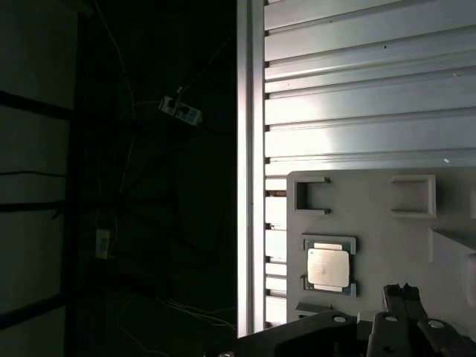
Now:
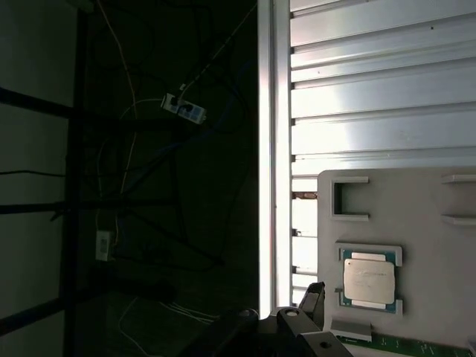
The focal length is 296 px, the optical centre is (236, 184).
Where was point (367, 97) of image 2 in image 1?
[330, 107]
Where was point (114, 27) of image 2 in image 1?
[113, 31]
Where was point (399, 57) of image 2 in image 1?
[355, 72]
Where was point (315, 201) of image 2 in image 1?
[285, 198]
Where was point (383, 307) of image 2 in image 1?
[340, 290]
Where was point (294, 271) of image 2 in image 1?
[268, 261]
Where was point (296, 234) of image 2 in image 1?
[269, 228]
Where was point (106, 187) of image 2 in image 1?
[106, 186]
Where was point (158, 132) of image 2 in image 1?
[156, 134]
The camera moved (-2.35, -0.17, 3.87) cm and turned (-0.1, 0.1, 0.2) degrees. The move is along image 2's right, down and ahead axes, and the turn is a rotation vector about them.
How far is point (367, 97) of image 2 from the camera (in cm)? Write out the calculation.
Same point in image 1: (330, 107)
Lens distortion: small
Corrected for the turn = (330, 107) rotated by (0.1, -0.1, -0.2) degrees = (329, 106)
Disparity in x = 329 - 367 = -38 px
Pixels from centre = 329 - 236 = 93 px
Depth = (focal length · move right - pixels from centre · move ahead) / disparity = (296 · (-2.35) - 93 · 3.87) / (-38) = (-695.6 - 359.91) / (-38) = -1055.51 / (-38) = 27.8 cm
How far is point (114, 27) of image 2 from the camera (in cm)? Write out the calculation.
Same point in image 1: (113, 31)
Lens distortion: small
Corrected for the turn = (113, 31) rotated by (0.1, -0.1, -0.2) degrees = (112, 31)
Disparity in y = 31 - 27 = 4 px, too small to triangulate
Depth by eye ≈ 162.3 cm
